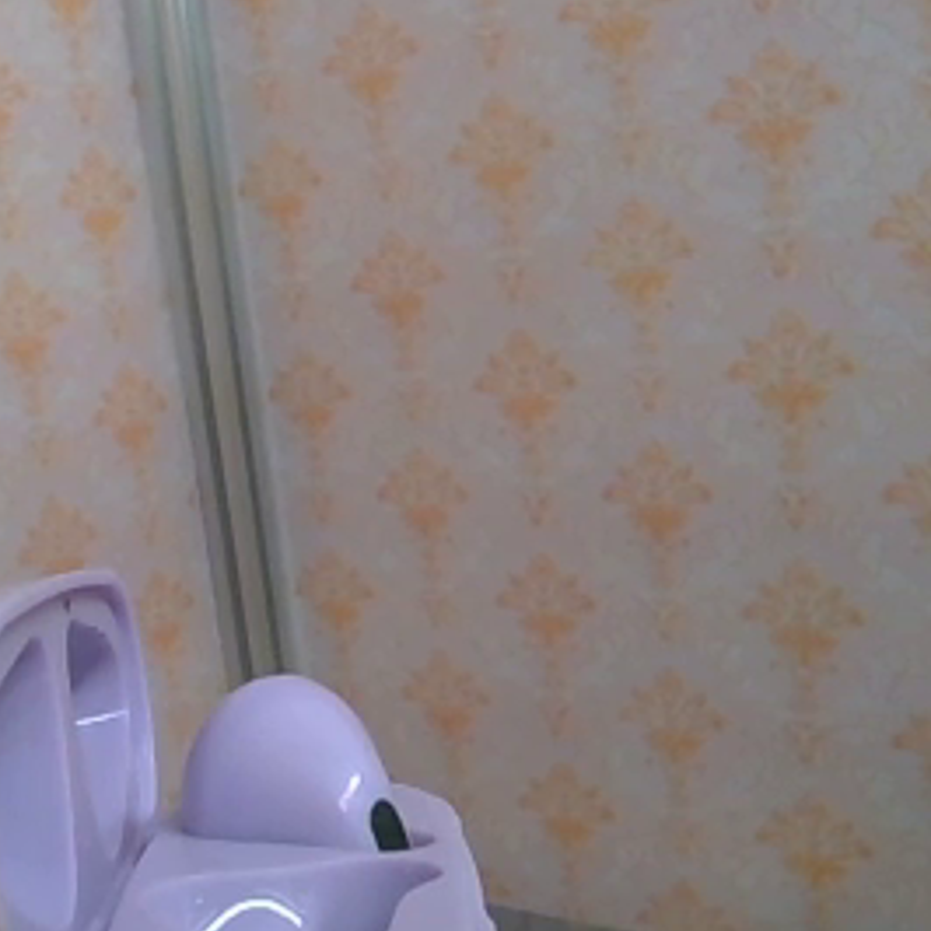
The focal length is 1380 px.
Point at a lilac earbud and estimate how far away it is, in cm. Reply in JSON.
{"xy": [281, 768], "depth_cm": 8.1}
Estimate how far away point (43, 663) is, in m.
0.073
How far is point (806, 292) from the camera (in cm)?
64.3
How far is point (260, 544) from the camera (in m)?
0.853
